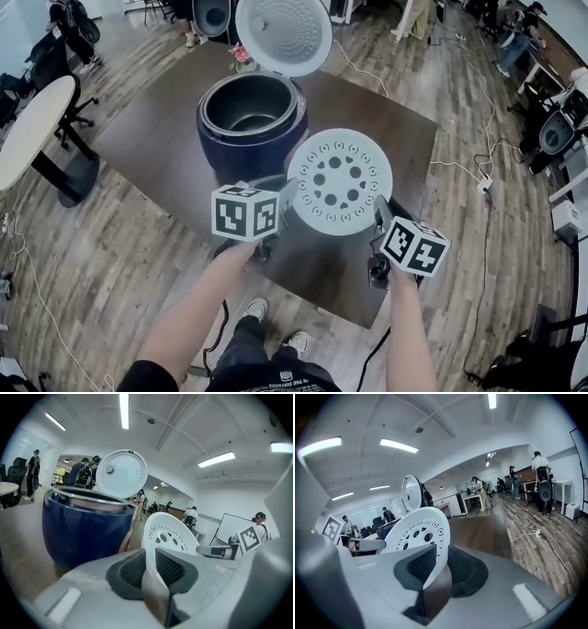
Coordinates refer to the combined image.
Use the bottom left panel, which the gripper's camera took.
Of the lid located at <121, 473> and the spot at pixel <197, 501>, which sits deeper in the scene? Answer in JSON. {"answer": "spot at pixel <197, 501>"}
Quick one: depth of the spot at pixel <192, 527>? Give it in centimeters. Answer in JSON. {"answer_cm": 221.2}
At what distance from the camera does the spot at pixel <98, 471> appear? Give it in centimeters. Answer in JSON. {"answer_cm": 26.7}
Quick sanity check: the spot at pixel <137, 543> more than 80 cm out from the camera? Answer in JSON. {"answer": false}
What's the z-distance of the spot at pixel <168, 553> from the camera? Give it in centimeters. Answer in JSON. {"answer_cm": 8.1}
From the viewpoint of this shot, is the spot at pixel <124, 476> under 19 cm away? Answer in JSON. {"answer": false}
